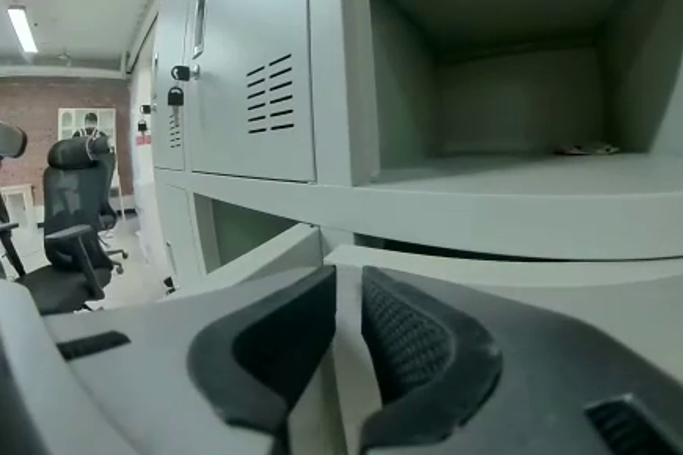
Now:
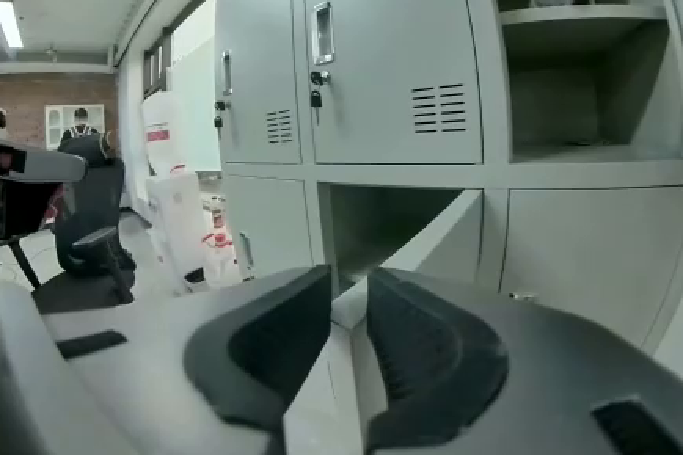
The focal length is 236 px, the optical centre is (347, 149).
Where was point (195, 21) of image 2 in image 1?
hidden
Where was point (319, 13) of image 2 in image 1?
[200, 1]
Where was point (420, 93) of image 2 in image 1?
[253, 77]
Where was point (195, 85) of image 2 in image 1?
hidden
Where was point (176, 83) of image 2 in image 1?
hidden
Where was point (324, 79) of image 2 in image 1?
[193, 73]
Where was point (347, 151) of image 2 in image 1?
[207, 158]
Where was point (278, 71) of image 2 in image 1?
hidden
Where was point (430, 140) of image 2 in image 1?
[262, 143]
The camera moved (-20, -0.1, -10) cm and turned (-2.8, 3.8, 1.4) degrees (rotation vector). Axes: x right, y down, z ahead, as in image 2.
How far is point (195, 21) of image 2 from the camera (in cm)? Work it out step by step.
Match in image 1: hidden, so can't triangulate
Depth by eye ≈ 215.6 cm
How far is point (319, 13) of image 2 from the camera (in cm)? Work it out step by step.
Match in image 1: (200, 1)
Lens distortion: too large to triangulate
Depth by eye ≈ 37.0 cm
